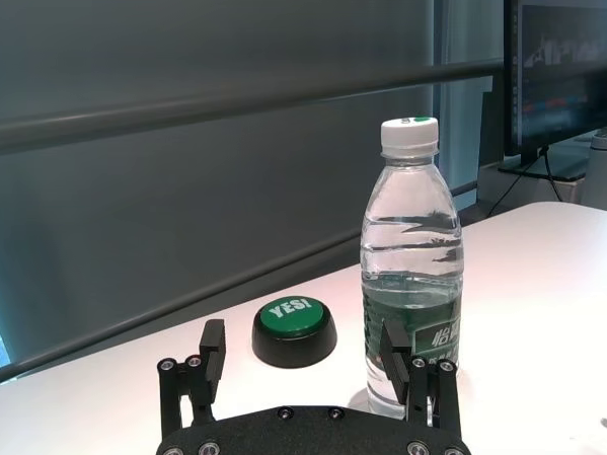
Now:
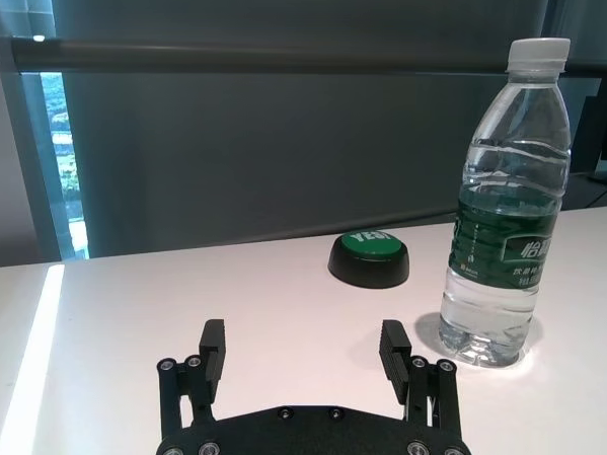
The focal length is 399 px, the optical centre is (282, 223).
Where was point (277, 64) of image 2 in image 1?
[174, 117]
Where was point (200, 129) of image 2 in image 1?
[109, 189]
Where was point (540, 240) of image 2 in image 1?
[449, 325]
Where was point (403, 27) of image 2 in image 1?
[304, 52]
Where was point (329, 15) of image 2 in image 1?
[227, 51]
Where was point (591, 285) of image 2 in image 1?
[514, 312]
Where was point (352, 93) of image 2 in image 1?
[264, 125]
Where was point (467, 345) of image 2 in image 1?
hidden
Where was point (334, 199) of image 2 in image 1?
[267, 231]
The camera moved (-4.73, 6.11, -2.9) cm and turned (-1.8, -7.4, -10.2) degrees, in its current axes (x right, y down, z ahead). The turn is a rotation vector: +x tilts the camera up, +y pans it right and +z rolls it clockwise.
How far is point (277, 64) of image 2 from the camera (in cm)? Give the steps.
Same point in image 1: (174, 117)
Lens distortion: small
Corrected for the turn = (174, 117) rotated by (1.8, 7.4, 10.2) degrees = (248, 93)
Disparity in x = 248 - 277 = -29 px
Pixels from centre = 248 - 282 = -34 px
Depth = (focal length * move right - pixels from centre * move ahead) / disparity = (399 * (-4.73) - (-34) * (-2.9)) / (-29) = (-1887.27 - 98.6) / (-29) = -1985.87 / (-29) = 68.5 cm
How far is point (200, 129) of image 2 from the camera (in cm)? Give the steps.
Same point in image 1: (109, 189)
Lens distortion: small
Corrected for the turn = (109, 189) rotated by (1.8, 7.4, 10.2) degrees = (176, 154)
Disparity in y = 154 - 129 = 25 px
Pixels from centre = 154 - 223 = -69 px
Depth = (focal length * move down - pixels from centre * move ahead) / disparity = (399 * 6.11 - (-69) * (-2.9)) / 25 = (2437.89 - 200.1) / 25 = 2237.79 / 25 = 89.5 cm
